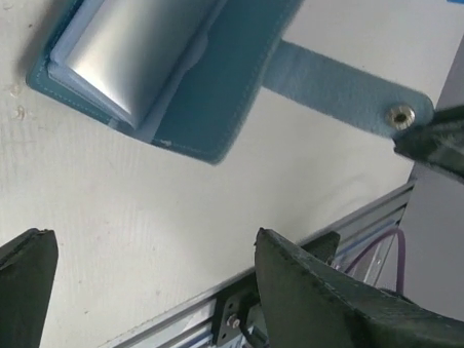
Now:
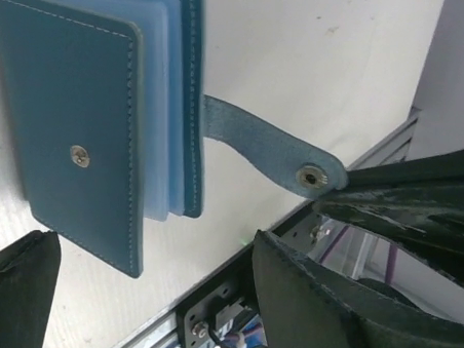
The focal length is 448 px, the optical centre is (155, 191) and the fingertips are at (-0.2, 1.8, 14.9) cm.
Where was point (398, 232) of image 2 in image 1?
out of view
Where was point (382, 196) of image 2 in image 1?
out of view
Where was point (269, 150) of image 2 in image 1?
[357, 95]
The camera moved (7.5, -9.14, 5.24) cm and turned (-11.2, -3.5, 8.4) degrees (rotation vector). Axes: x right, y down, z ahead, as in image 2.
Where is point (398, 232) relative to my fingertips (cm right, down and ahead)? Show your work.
In image 1: out of view, so can't triangulate
Estimated depth ≈ 15.2 cm
Right of the camera = (x - centre x) * depth / focal length = (398 - 155) * 15.2 / 448 = 8.2 cm
Down from the camera = (y - centre y) * depth / focal length = (232 - 191) * 15.2 / 448 = 1.4 cm
Offset = (right, down, depth) - fingertips = (8.2, 1.4, 15.2) - (-0.2, 1.8, 14.9) = (8.4, -0.4, 0.3) cm
Between the fingers? no
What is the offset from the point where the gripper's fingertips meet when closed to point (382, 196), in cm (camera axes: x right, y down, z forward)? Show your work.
In image 1: out of view, so can't triangulate
Estimated depth ≈ 14.2 cm
Right of the camera = (x - centre x) * depth / focal length = (382 - 155) * 14.2 / 448 = 7.2 cm
Down from the camera = (y - centre y) * depth / focal length = (196 - 191) * 14.2 / 448 = 0.2 cm
Offset = (right, down, depth) - fingertips = (7.2, 0.2, 14.2) - (-0.2, 1.8, 14.9) = (7.4, -1.6, -0.7) cm
Between the fingers? no
